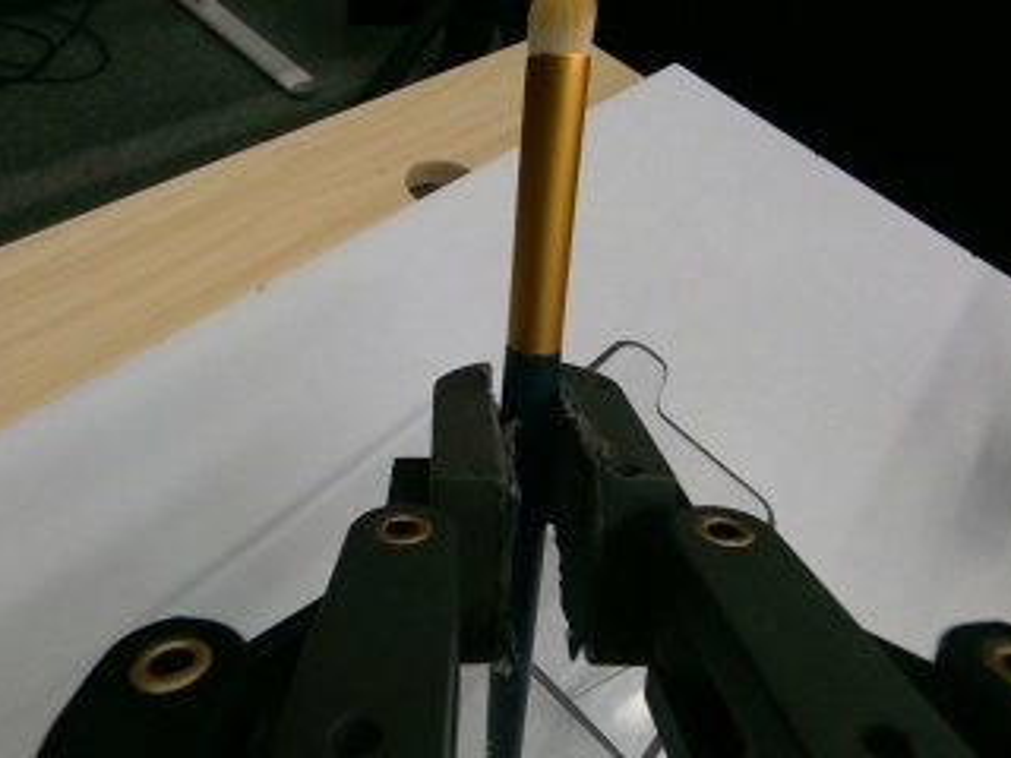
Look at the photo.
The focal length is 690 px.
(1) I'd like the distance from the camera to the gold ferrule seen at (557,71). In inches, please. Just the number.
Solution: 3.4
